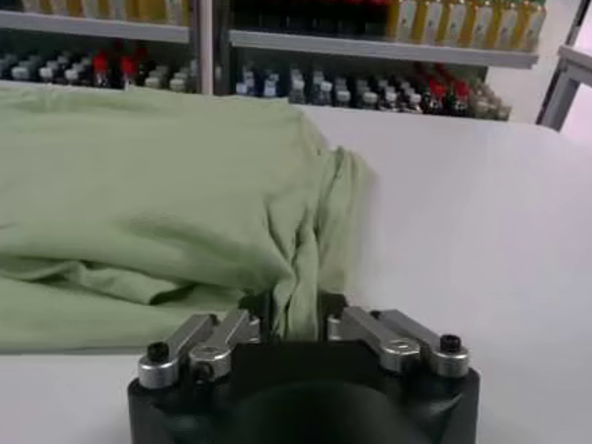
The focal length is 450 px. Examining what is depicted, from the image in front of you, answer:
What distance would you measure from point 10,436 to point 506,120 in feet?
4.842

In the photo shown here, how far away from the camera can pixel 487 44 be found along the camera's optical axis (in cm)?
127.8

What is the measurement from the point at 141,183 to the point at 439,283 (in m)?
0.216

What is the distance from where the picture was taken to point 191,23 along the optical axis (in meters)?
1.203

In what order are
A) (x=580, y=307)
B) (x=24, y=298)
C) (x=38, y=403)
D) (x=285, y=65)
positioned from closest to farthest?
(x=38, y=403) → (x=24, y=298) → (x=580, y=307) → (x=285, y=65)

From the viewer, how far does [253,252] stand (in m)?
0.245

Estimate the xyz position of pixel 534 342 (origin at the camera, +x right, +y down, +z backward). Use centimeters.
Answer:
(12.6, 6.3, -22.8)

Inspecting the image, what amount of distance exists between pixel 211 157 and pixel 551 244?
266mm

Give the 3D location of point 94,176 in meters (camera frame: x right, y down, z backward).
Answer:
(-0.146, -0.033, -0.327)

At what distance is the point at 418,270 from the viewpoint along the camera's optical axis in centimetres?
27.3

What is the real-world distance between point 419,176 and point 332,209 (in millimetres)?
121

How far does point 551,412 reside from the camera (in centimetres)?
19.3

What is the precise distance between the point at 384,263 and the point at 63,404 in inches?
7.27

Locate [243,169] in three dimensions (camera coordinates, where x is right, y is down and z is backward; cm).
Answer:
(-4.1, -4.1, -35.4)

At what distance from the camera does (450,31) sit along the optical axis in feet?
4.117

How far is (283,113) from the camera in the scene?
462 millimetres

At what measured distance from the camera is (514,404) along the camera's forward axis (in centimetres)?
19.5

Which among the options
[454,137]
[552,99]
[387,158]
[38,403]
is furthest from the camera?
[552,99]

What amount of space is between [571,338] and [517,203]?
0.501 ft

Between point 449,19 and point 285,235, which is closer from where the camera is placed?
point 285,235

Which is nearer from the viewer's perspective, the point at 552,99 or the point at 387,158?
the point at 387,158

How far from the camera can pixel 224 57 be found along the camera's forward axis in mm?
1210
